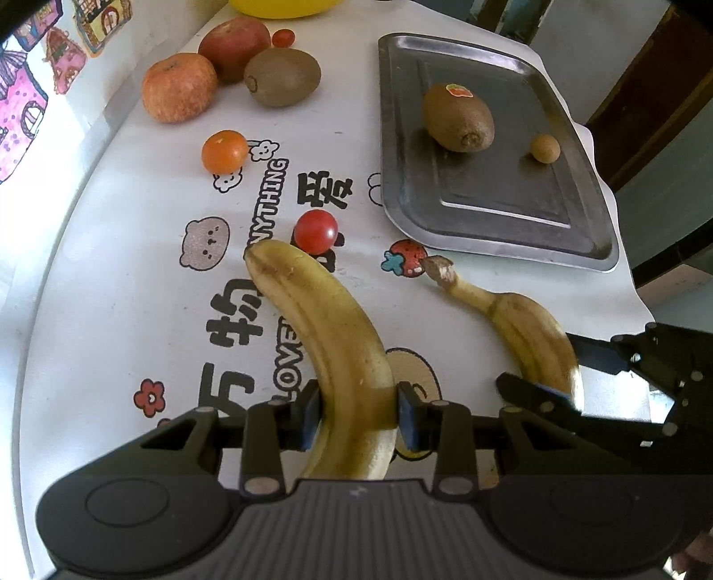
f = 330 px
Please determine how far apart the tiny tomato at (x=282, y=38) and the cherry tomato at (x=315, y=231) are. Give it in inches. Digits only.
10.2
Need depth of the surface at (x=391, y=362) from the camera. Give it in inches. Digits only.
7.0
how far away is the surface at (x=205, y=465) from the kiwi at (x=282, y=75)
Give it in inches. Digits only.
10.0
